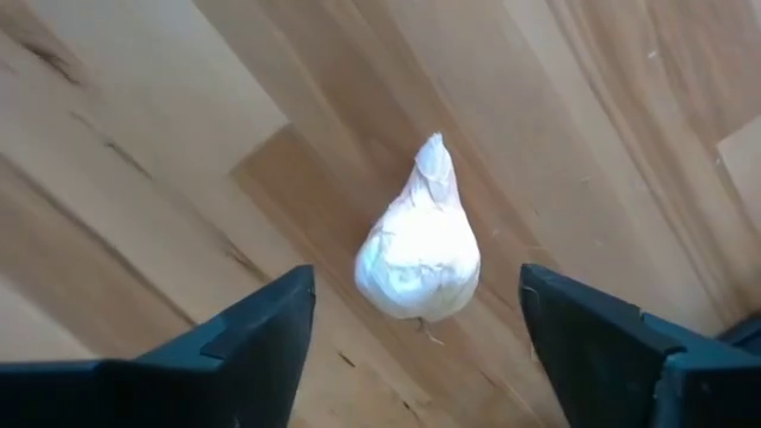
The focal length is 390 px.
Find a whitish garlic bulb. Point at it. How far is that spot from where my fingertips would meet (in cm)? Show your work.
Where the fingertips would meet: at (425, 280), depth ≈ 10.9 cm
Whitish garlic bulb: at (419, 257), depth ≈ 12.4 cm
Forward = object depth - fingertip depth = 12.4 - 10.9 = 1.5 cm
Right of the fingertips ≈ -0.1 cm
Down from the fingertips ≈ -0.5 cm
Distance = sqrt(forward^2 + right^2 + down^2) = sqrt(1.5^2 + (-0.1)^2 + (-0.5)^2) = 1.6 cm
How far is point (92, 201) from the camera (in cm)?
14.9
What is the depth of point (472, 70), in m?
0.145
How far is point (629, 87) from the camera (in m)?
0.150
